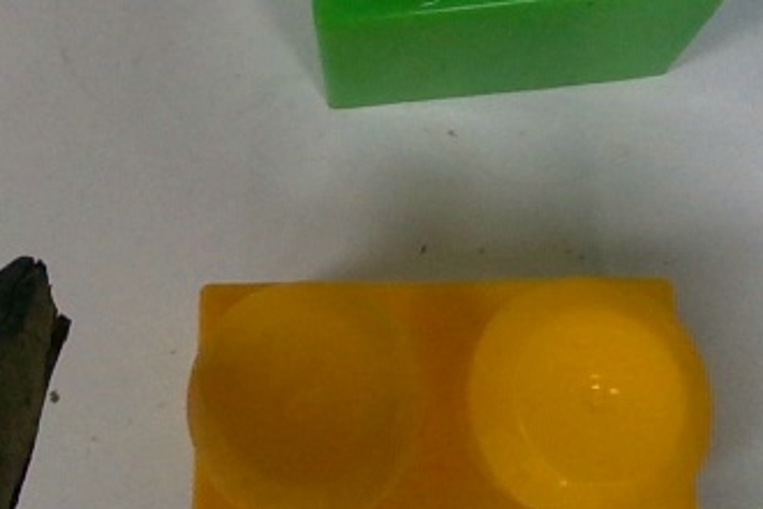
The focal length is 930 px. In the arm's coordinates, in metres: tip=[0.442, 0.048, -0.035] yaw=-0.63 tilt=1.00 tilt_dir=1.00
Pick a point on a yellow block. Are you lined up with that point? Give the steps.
Yellow block: at (440, 410)
Going straight down, the gripper lands at: (422, 328)
Offset right in the image ≈ 0.002 m
Offset up in the image ≈ -0.010 m
Image right, in the arm's axes = (cos(yaw), sin(yaw)) = (cos(-0.63), sin(-0.63)) = (0.808, -0.589)
Image up, in the arm's axes = (-sin(yaw), cos(yaw)) = (0.589, 0.808)
Move = offset right × image right + offset up × image up = 0.002 × (0.808, -0.589) + (-0.010) × (0.589, 0.808) = (-0.004, -0.009) m
Goal = tip + move = (0.442, 0.048) + (-0.004, -0.009) = (0.438, 0.039) m
Length of the move = √((-0.004)² + (-0.009)²) = 0.010 m
Lined up (within 0.02 m)? 0.010 < 0.02, so yes
